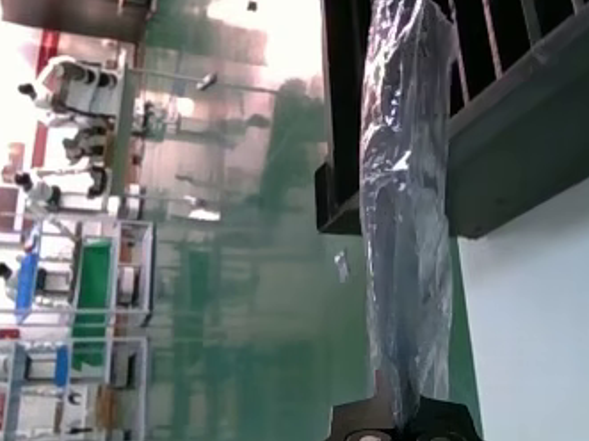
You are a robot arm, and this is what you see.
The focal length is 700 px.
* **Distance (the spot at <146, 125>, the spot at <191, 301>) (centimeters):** 302.1
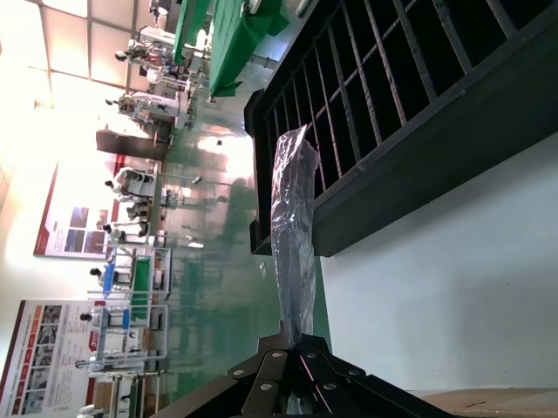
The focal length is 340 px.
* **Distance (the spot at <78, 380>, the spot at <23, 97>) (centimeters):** 557.4
